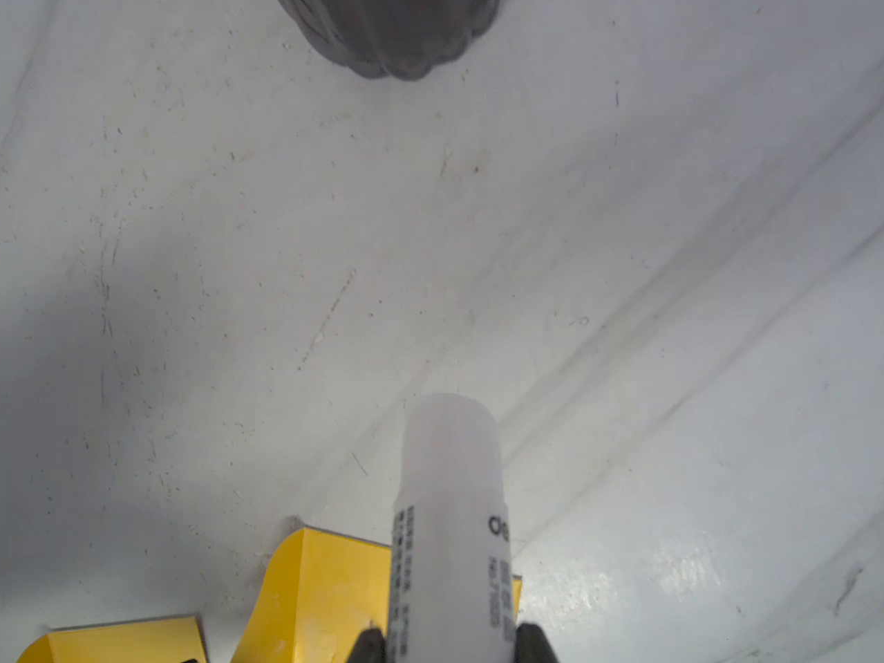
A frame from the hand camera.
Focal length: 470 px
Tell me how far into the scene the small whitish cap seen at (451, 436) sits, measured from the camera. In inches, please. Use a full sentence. Relative to the camera, the small whitish cap seen at (451, 436) sits at a depth of 4.0 in.
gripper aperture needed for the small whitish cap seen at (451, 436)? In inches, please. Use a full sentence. The true width of the small whitish cap seen at (451, 436) is 0.9 in.
